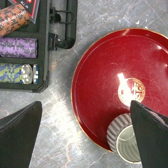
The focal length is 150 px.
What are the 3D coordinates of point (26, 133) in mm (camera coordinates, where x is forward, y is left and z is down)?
(111, 42, 36)

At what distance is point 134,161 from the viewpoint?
12.37 inches

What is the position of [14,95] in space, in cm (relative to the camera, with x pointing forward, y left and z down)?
(36.2, 16.4, 2.7)

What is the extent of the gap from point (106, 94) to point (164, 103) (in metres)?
0.15

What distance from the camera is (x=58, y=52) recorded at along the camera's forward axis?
0.36 meters

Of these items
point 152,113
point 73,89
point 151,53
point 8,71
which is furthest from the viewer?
point 151,53

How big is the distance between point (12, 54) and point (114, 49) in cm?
22.5

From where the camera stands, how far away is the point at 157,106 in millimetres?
386

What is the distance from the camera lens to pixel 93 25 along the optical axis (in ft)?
1.21

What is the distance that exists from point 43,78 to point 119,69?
18.2cm

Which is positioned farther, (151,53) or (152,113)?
(151,53)

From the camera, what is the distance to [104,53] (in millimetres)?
369

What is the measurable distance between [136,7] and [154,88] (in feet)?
0.68

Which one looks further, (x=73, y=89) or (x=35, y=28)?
(x=73, y=89)

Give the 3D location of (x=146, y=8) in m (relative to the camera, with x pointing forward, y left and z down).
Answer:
(0.375, -0.155, -0.188)

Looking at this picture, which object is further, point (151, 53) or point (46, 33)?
point (151, 53)

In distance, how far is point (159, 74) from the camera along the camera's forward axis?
1.254 ft

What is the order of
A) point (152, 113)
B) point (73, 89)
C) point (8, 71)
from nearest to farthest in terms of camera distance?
1. point (152, 113)
2. point (8, 71)
3. point (73, 89)

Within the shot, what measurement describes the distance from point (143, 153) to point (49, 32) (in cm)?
31.2

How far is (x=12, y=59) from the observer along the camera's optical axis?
0.31 meters

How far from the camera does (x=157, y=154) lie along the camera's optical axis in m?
0.09

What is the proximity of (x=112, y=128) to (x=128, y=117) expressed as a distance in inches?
1.59

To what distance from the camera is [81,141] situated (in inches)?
14.97
